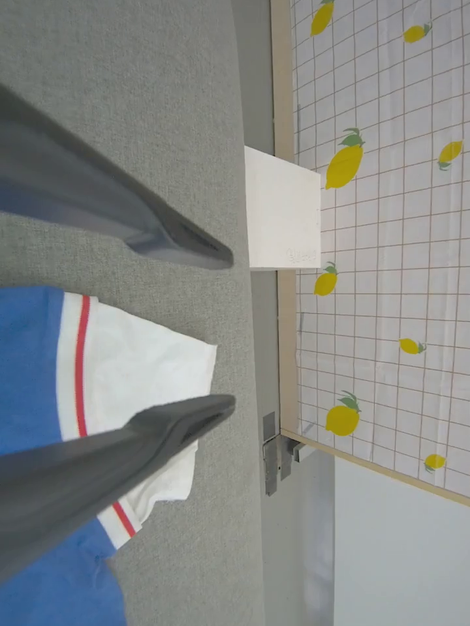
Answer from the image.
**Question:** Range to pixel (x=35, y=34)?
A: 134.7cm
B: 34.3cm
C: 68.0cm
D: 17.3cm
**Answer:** D

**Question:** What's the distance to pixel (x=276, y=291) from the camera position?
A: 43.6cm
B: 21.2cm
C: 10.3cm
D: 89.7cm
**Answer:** D

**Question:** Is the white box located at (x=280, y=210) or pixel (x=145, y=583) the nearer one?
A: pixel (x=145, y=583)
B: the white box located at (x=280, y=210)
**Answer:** A

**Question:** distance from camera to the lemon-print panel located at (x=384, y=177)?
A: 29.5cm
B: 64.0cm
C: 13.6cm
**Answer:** B

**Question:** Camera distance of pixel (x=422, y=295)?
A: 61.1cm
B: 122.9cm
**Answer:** A

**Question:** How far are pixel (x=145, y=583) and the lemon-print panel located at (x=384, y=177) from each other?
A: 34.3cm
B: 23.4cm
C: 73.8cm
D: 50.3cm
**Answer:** C

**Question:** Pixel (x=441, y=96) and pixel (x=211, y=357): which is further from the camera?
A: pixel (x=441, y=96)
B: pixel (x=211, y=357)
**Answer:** A

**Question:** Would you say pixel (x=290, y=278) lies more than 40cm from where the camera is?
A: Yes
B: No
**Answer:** A

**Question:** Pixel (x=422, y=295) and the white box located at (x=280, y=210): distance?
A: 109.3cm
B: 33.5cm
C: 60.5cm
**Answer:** B

